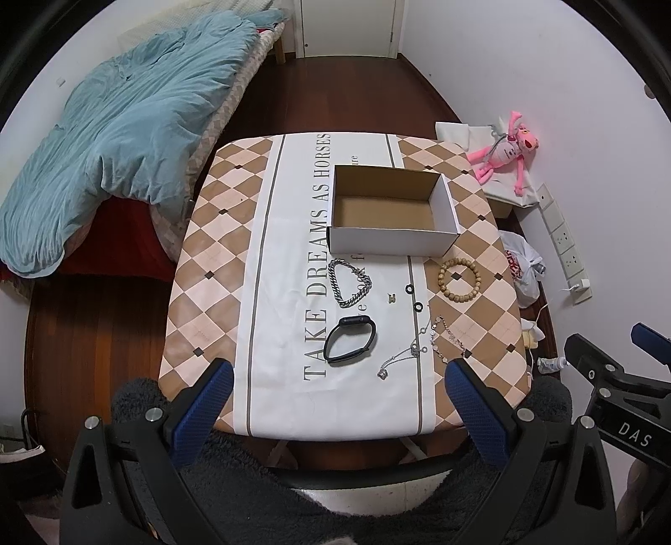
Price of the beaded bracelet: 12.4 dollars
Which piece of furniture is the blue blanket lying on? The blue blanket is lying on the bed.
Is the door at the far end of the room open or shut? The door is shut.
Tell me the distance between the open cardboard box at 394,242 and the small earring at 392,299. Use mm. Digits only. 80
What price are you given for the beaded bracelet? The beaded bracelet's price is 12.4 dollars.
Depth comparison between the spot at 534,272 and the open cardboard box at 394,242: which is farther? spot at 534,272
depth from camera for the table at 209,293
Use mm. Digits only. 358
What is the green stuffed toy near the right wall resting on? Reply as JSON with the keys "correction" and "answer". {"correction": "The stuffed toy is pink, not green.", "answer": "It is resting on something white."}
